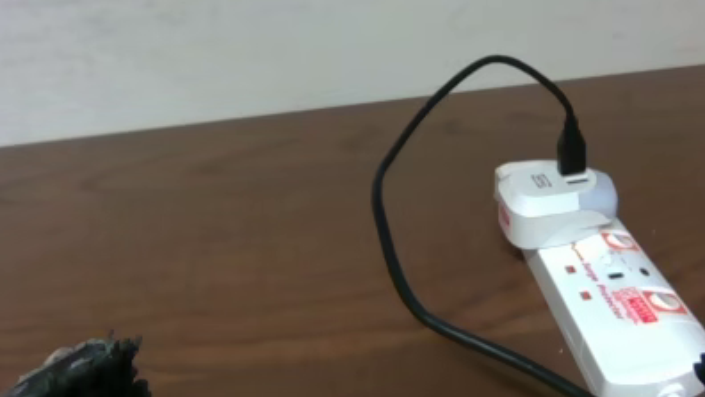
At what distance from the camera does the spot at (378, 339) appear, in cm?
33.5 centimetres, roughly.
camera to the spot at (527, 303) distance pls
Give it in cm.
Depth: 34.1 centimetres.
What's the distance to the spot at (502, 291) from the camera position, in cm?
Close to 35.3 centimetres.
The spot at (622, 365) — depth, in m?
The spot at (622, 365) sits about 0.264 metres away.
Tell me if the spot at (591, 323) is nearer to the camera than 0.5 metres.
yes
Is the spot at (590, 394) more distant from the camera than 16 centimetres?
yes
